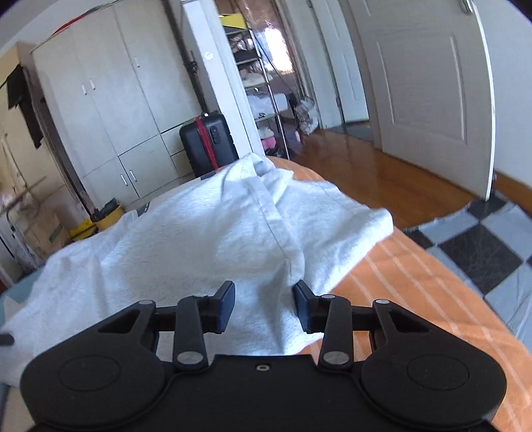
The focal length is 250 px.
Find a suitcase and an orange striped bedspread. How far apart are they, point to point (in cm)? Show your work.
Suitcase: pixel (207, 140), depth: about 97.4 cm
Orange striped bedspread: pixel (398, 272), depth: about 17.4 cm
Offset across the image: about 53.1 cm
Depth offset = 97.4 - 17.4 = 80.0 cm
Straight-line distance = sqrt(offset across the image^2 + depth offset^2) = sqrt(53.1^2 + 80.0^2) = 96.0 cm
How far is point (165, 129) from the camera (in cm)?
159.5
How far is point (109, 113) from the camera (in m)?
1.37
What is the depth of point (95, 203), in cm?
154.1
